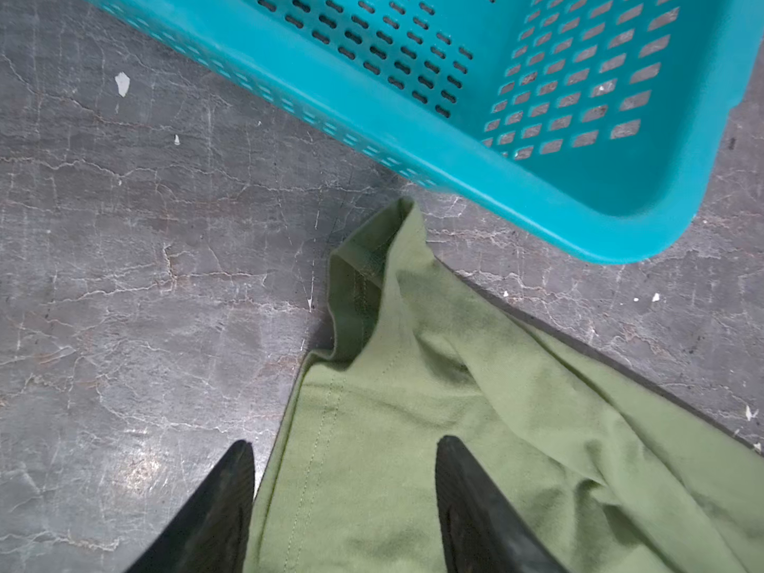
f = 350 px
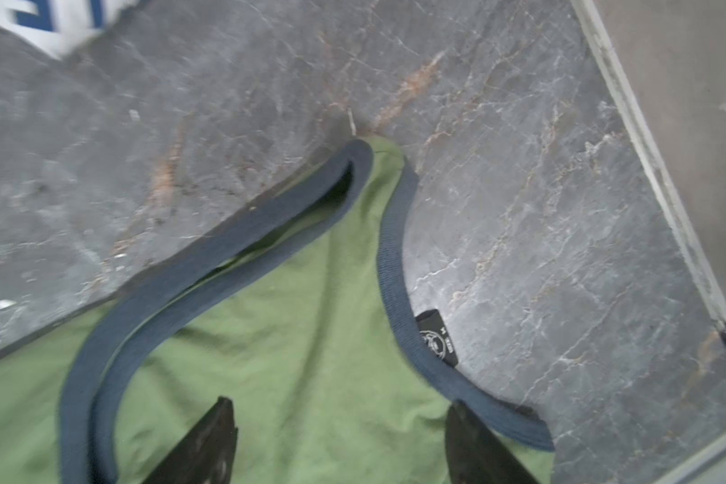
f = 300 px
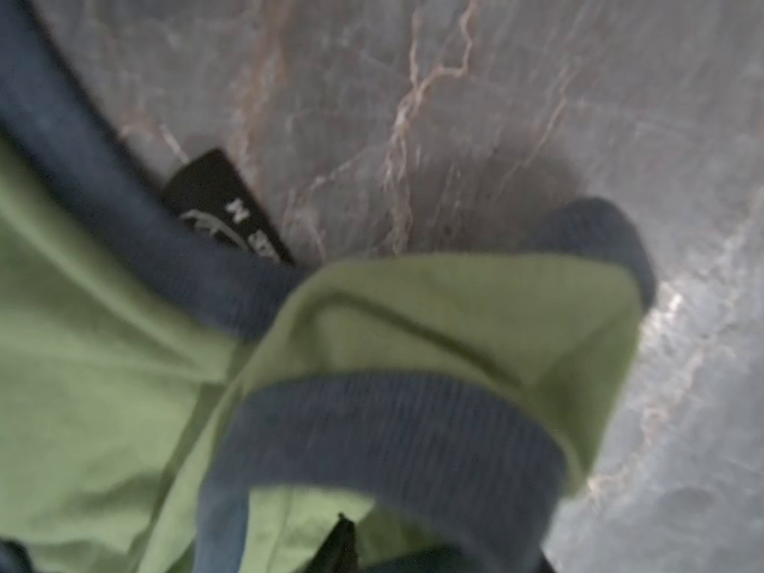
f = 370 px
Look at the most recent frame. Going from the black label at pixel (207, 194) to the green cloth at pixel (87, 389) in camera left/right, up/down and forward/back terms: 3.7 cm to the left, 4.3 cm down and 1.0 cm forward.
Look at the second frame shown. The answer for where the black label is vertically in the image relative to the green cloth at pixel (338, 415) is up.
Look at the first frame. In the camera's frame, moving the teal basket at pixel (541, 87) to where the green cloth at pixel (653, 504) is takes 9.6 cm to the right, 21.6 cm down and 4.9 cm forward.
